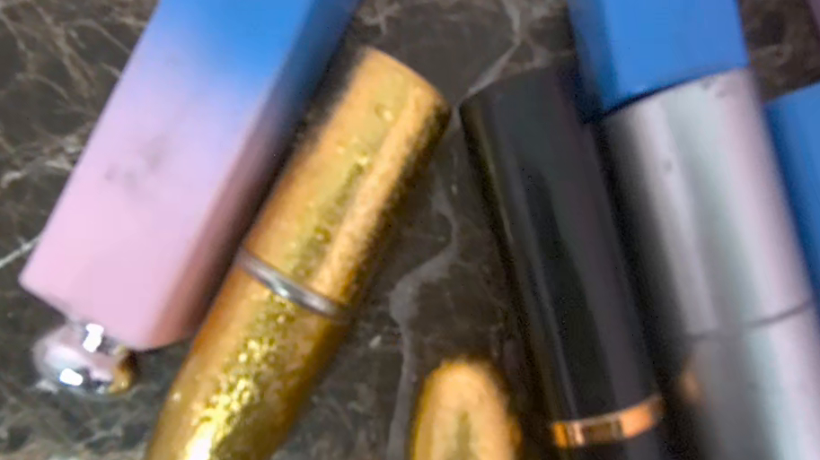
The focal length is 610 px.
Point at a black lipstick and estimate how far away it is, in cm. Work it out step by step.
Location: (576, 355)
Edge pixels: (533, 369), (646, 342)
Apparent size = √((646 - 533)² + (369 - 342)²) = 116 px
True size ≈ 1.7 cm
Distance from the camera = focal length × true size / apparent size = 610 × 1.7 / 116 = 8.9 cm
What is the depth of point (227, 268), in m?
0.092
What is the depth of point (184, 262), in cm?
8.5
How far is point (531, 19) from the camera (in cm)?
10.4
